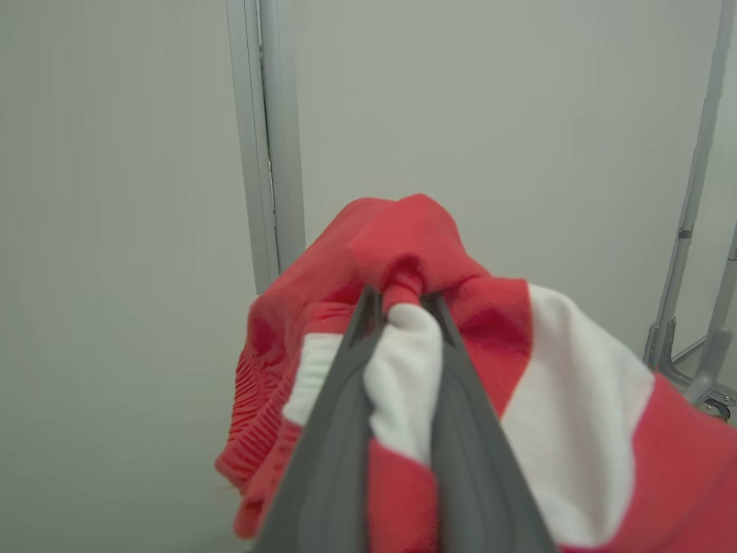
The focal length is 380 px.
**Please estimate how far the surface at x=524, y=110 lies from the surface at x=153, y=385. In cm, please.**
Best guess: 65.9 cm.

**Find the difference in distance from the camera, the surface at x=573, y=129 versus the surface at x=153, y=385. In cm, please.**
15.7 cm more distance.

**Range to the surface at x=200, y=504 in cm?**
The depth is 54.4 cm.

